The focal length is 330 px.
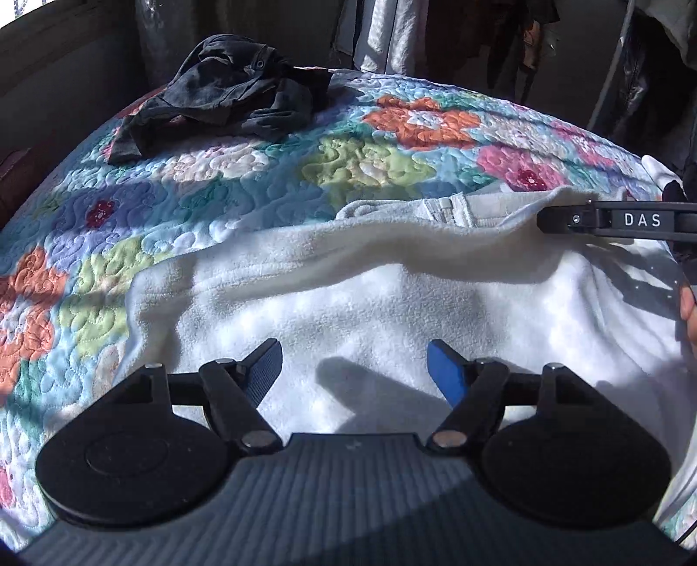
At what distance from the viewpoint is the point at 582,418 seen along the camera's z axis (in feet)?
0.189

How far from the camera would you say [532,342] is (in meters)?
0.172

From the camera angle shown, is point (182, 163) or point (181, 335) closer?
point (181, 335)

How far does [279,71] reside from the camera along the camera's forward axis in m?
0.415

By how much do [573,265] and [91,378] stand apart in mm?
374

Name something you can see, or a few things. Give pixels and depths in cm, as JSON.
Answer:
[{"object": "crumpled dark garment", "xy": [227, 100], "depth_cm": 36.4}, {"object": "plush cream zippered fleece", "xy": [392, 314], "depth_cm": 17.8}]

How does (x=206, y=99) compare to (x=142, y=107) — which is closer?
(x=142, y=107)

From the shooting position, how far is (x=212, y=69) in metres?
0.381

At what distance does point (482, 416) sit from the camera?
0.224ft

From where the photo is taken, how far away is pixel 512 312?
0.598ft

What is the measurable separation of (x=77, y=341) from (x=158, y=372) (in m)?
0.209

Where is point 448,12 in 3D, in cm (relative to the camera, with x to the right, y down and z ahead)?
(24.4, -65.1, 60.7)

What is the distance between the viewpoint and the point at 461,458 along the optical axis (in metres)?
0.055

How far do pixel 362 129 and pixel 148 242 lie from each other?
29.0 centimetres

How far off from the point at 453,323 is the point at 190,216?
0.256 meters

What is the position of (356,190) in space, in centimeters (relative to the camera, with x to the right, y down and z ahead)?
(0.5, -7.9, 32.6)

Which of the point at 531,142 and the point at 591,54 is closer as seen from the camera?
the point at 531,142

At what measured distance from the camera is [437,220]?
0.205 m
